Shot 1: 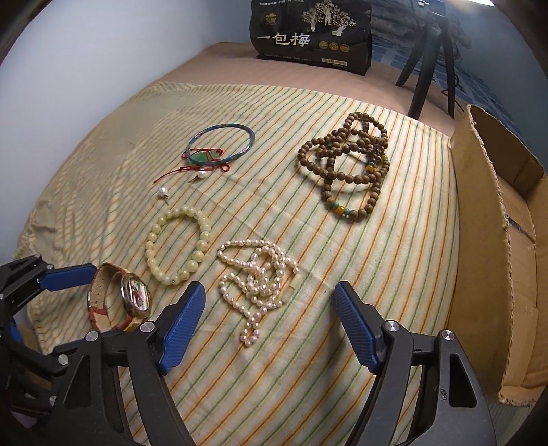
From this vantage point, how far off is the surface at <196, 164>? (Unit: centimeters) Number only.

18

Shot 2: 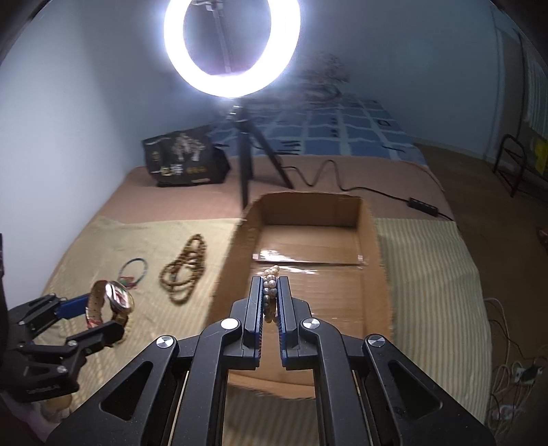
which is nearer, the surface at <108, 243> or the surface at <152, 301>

surface at <152, 301>

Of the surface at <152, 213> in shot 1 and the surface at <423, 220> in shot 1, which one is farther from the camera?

surface at <152, 213> in shot 1

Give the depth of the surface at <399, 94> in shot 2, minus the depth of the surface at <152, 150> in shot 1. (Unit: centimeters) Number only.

86

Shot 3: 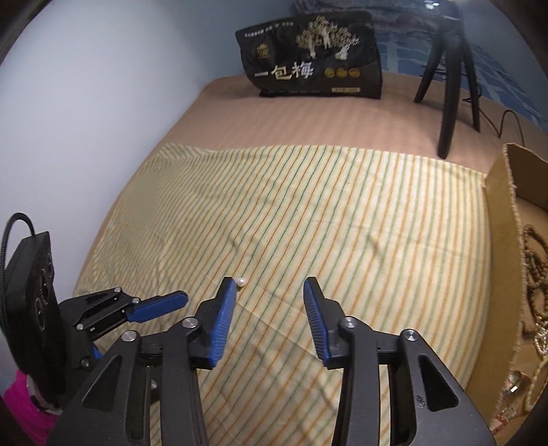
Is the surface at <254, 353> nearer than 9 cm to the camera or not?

Nope.

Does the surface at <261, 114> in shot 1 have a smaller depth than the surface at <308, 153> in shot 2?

Yep.

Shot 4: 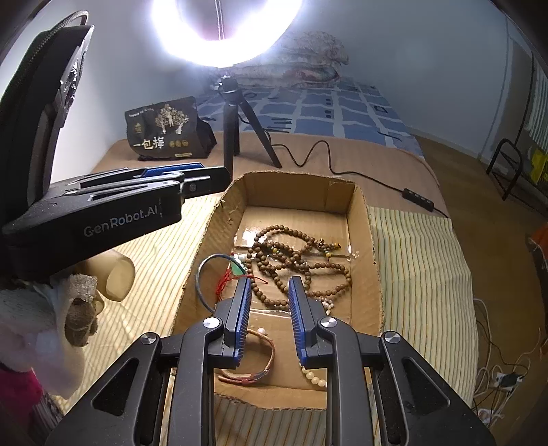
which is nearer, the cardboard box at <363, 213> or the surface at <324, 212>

cardboard box at <363, 213>

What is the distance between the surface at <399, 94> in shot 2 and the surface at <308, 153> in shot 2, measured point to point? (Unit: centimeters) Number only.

121

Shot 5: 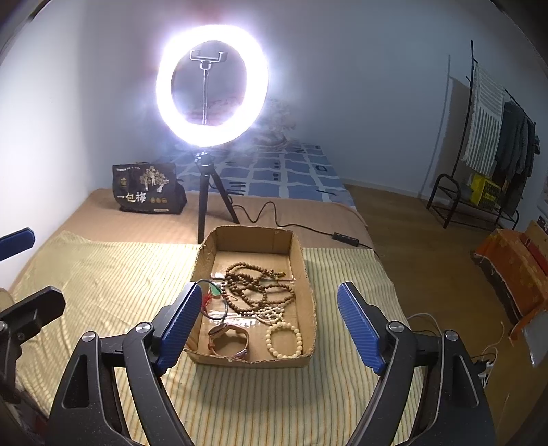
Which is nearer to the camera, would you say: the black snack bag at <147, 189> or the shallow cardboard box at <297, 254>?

shallow cardboard box

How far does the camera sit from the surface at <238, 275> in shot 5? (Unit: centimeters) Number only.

37

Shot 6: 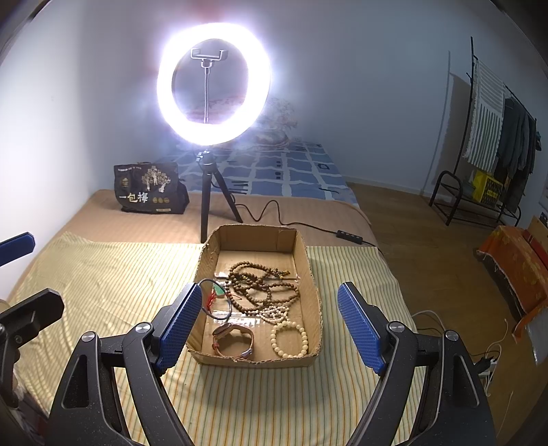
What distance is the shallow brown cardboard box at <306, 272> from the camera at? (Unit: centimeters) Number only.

34

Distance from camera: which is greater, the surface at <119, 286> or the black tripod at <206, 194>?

black tripod at <206, 194>

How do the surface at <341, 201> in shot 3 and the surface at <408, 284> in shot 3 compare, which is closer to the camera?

surface at <408, 284> in shot 3

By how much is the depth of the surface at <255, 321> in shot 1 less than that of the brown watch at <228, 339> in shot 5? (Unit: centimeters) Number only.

16

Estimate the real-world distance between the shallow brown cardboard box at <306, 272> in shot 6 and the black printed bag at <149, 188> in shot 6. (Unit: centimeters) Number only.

47

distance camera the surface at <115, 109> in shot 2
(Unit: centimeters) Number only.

52

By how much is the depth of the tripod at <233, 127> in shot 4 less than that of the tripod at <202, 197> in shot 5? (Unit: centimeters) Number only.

14

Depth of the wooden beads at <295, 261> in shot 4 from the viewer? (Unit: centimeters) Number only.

25

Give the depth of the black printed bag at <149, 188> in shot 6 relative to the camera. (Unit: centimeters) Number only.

52

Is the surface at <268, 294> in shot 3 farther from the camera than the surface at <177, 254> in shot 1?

Yep.

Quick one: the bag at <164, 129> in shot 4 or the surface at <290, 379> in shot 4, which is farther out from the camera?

bag at <164, 129> in shot 4

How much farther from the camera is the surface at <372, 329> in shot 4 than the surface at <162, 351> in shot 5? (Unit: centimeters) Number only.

9

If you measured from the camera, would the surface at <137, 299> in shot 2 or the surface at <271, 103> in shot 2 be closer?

surface at <137, 299> in shot 2

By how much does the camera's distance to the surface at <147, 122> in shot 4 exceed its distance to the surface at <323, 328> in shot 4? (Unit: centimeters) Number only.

32

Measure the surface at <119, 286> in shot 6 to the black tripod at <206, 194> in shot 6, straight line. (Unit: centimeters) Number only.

27

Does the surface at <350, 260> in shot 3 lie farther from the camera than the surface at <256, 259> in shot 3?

Nope.

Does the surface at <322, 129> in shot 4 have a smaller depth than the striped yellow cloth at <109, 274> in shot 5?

Nope.

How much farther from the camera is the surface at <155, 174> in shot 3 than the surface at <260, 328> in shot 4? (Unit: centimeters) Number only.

13

